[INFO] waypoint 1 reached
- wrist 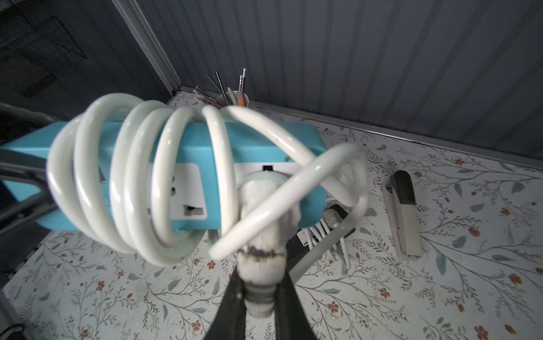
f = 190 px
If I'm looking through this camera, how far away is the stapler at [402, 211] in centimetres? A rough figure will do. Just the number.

34

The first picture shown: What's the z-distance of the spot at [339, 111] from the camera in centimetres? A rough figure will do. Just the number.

54

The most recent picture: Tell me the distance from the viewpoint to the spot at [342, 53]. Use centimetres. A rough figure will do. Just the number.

42

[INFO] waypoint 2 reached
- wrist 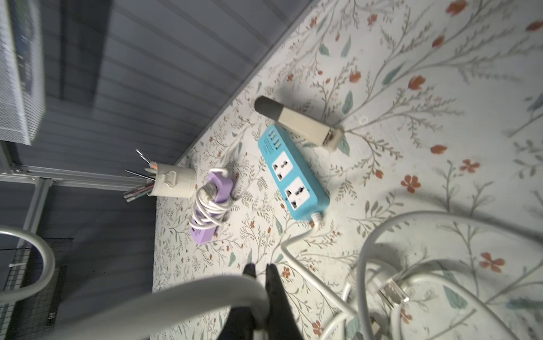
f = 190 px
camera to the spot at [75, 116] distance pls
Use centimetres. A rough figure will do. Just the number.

51

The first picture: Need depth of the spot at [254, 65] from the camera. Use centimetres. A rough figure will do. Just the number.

55

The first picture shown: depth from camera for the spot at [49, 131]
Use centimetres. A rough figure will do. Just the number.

9

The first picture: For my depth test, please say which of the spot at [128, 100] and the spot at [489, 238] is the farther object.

spot at [489, 238]

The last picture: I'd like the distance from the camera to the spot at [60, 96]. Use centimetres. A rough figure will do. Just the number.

45

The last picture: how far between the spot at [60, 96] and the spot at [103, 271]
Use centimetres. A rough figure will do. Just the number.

59

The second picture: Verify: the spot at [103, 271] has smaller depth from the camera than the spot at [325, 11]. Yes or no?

no

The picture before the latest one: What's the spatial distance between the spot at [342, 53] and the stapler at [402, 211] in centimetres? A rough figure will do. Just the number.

33

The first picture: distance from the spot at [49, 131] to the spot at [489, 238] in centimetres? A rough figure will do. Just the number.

58

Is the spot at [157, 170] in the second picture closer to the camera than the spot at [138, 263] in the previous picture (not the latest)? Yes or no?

no

